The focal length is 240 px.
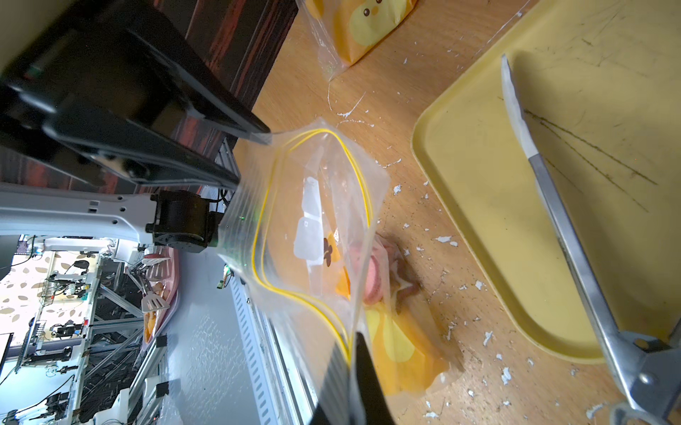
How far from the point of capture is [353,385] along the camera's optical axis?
2.70 inches

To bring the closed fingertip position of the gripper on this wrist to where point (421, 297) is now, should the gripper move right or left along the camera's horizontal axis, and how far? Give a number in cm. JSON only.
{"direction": "right", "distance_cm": 7.0}

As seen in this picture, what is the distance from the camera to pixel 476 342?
190 mm

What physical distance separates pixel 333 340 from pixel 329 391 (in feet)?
0.052

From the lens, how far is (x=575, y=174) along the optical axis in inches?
6.53

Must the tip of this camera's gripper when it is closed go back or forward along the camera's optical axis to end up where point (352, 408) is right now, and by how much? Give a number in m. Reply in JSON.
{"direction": "back", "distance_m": 0.033}

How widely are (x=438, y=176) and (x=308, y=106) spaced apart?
27.6 centimetres

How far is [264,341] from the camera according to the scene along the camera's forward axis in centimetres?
37.3

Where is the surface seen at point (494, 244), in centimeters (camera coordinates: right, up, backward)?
(12.0, -2.5, -19.1)

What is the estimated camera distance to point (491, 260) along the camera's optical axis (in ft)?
0.627

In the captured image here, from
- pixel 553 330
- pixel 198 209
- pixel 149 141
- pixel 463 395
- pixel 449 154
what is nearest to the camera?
pixel 149 141

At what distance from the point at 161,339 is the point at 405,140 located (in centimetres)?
83.9

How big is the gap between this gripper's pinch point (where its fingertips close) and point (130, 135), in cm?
13.3

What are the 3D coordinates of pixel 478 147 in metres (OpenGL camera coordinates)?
(0.120, 0.053, -0.213)

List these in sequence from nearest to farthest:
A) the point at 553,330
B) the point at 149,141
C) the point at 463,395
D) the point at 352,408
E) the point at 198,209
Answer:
the point at 352,408
the point at 149,141
the point at 553,330
the point at 463,395
the point at 198,209

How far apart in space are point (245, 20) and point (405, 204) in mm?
562

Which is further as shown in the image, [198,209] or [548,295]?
[198,209]

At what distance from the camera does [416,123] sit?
0.817ft

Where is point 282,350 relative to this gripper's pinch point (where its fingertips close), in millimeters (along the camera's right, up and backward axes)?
(-90, -137, -247)

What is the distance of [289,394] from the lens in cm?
31.6

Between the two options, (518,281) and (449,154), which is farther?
(449,154)

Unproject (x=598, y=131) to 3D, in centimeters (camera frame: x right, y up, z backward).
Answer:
(17.3, 5.0, -16.2)

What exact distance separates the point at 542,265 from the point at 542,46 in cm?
16.4

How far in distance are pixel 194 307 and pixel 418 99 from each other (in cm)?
65.7

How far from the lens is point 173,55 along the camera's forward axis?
131 mm

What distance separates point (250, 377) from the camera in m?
0.379

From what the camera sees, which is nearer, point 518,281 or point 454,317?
point 518,281
